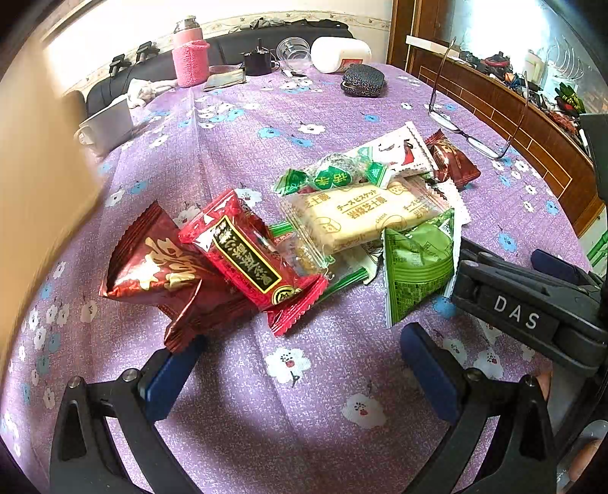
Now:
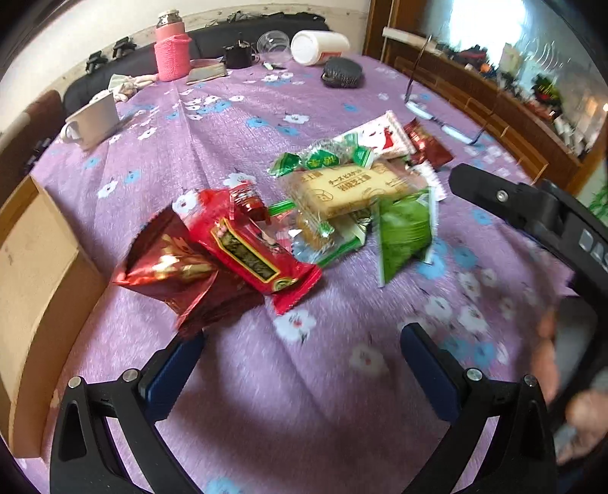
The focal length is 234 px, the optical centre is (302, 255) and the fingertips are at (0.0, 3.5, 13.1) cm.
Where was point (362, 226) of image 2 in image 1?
[374, 256]
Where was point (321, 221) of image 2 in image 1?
[325, 256]
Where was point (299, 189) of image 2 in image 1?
[302, 216]
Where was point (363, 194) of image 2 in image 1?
[377, 222]
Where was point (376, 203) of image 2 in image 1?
[389, 238]
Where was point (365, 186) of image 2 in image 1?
[379, 212]
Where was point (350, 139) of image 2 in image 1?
[364, 154]
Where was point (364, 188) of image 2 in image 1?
[378, 214]
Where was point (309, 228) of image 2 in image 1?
[308, 256]
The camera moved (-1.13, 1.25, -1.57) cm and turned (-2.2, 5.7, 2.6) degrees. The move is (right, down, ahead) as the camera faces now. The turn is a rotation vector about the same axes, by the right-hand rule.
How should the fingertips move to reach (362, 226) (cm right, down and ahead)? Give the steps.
In image 1: (374, 256)
Lens distortion: too large to triangulate
Estimated depth ≈ 14.2 cm
Right of the camera = (x - centre x) × depth / focal length = (362 - 302) × 14.2 / 234 = 3.6 cm
Down from the camera = (y - centre y) × depth / focal length = (226 - 255) × 14.2 / 234 = -1.8 cm
Offset = (right, down, depth) - fingertips = (3.6, -1.8, 14.2) - (0.0, 3.5, 13.1) = (3.6, -5.3, 1.1) cm
Is that point where the fingertips would close? no
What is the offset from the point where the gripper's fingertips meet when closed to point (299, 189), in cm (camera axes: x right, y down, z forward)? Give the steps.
In image 1: (302, 216)
Lens distortion: small
Without the rotation = (302, 216) rotated by (2.2, -5.7, -2.6) degrees = (277, 207)
Shift in x = 277 - 299 = -22 px
Pixels from centre = 277 - 302 = -25 px
Depth = (focal length × move right - pixels from centre × move ahead) / shift = (234 × (-1.13) - (-25) × (-1.57)) / (-22) = (-264.42 - 39.25) / (-22) = -303.67 / (-22) = 13.8 cm
Right of the camera = (x - centre x) × depth / focal length = (299 - 302) × 13.8 / 234 = -0.2 cm
Down from the camera = (y - centre y) × depth / focal length = (189 - 255) × 13.8 / 234 = -3.9 cm
Offset = (right, down, depth) - fingertips = (-0.2, -3.9, 13.8) - (0.0, 3.5, 13.1) = (-0.2, -7.4, 0.7) cm
Is that point where the fingertips would close? no
